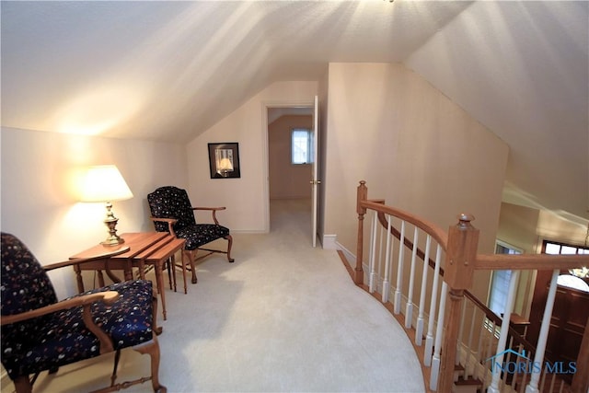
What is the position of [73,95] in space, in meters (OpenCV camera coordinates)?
(-1.37, -0.63, 1.52)

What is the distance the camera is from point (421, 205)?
335cm

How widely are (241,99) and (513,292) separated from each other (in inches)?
138

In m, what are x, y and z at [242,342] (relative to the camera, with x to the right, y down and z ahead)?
(-0.36, 1.01, 1.70)

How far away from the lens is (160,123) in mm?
2652

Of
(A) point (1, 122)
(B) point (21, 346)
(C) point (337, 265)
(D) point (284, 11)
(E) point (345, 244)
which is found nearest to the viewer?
(B) point (21, 346)

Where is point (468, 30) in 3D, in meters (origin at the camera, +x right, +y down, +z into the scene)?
(1.42, -1.35, 2.01)

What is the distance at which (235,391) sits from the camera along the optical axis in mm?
1358

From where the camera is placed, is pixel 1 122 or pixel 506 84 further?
pixel 506 84

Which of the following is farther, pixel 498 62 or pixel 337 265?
pixel 337 265

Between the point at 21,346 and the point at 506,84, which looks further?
the point at 506,84

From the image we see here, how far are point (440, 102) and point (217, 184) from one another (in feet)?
11.1

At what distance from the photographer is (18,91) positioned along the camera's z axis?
1.27 meters

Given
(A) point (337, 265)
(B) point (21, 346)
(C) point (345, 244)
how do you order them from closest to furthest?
1. (B) point (21, 346)
2. (A) point (337, 265)
3. (C) point (345, 244)

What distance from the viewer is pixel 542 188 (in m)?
3.28

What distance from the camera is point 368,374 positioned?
4.79 feet

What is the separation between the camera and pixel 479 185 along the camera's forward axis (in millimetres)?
3123

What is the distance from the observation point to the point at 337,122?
3223 millimetres

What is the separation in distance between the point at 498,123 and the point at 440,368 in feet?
8.87

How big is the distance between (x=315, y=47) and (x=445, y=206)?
2.57 meters

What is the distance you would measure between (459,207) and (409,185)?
2.27ft

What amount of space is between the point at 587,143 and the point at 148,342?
3.57m

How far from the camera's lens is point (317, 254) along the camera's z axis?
323 centimetres
